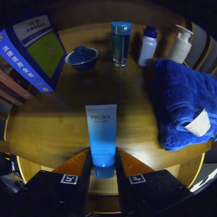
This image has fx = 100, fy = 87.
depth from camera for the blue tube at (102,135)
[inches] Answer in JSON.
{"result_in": 4.3}
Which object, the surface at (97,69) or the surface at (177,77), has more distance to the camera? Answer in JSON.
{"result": "surface at (97,69)"}
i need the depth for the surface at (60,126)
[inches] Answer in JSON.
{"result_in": 6.6}
